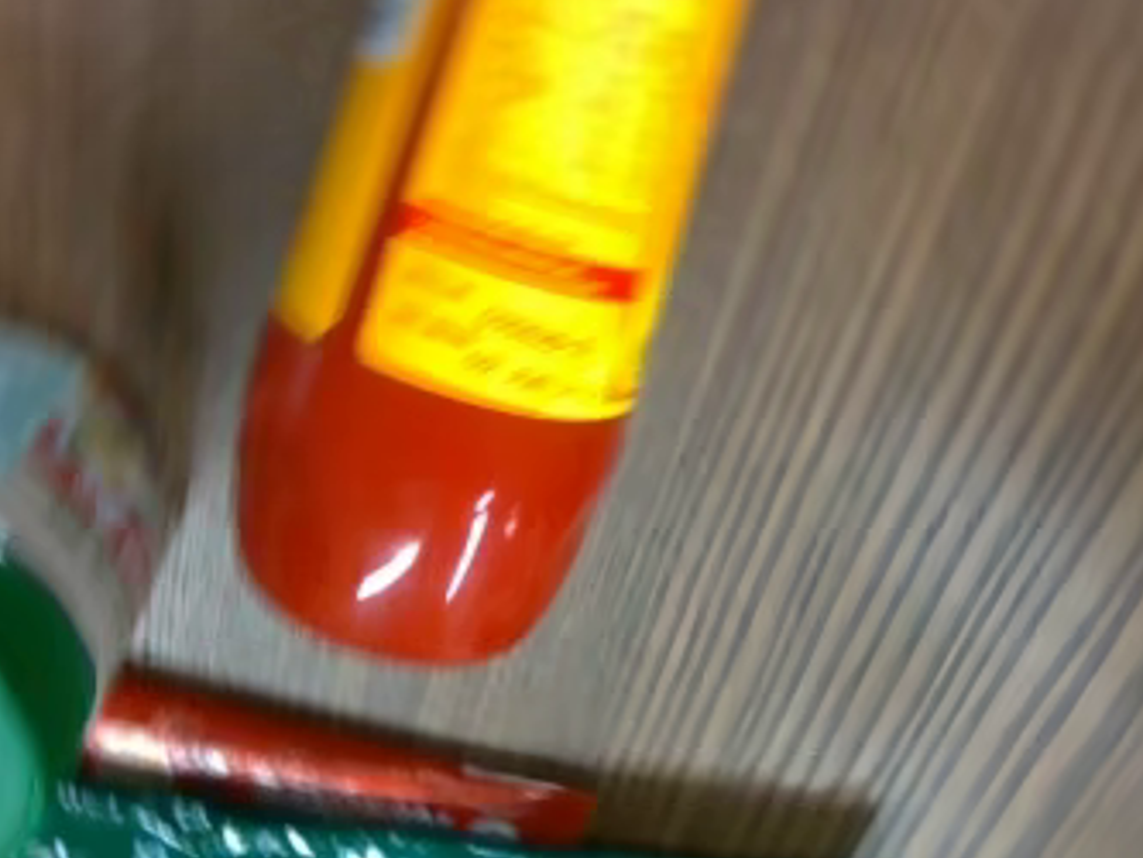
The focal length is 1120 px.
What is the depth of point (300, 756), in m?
0.257
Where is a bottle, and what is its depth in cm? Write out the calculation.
Pixel: (444, 386)
Edge pixels: (300, 239), (645, 343)
Apparent size = √((645 - 300)² + (343 - 239)²) = 360 px
Real size ≈ 5.1 cm
Depth = focal length × real size / apparent size = 1120 × 5.1 / 360 = 15.9 cm
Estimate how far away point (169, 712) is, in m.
0.247
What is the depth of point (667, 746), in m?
0.284
